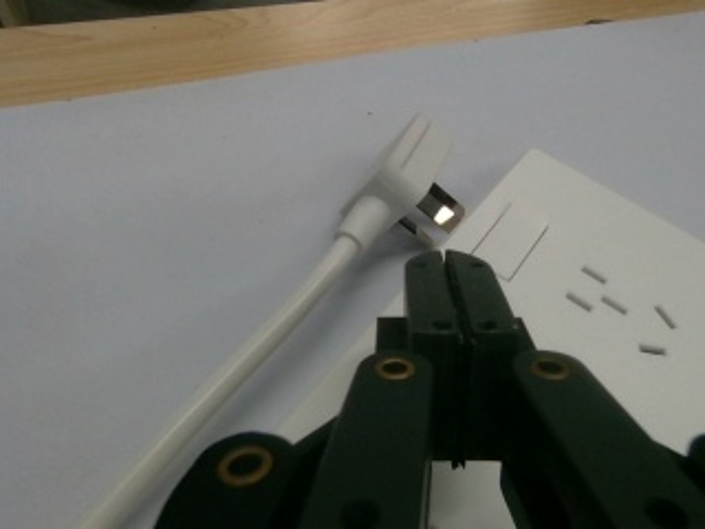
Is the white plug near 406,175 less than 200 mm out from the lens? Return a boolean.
true
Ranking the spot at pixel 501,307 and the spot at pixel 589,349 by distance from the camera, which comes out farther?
The spot at pixel 589,349 sits farther back.
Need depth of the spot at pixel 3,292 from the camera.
Its depth is about 149 mm.
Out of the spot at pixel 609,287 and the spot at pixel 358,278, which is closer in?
Closer: the spot at pixel 609,287
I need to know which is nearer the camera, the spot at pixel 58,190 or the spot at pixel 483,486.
Going with the spot at pixel 483,486.
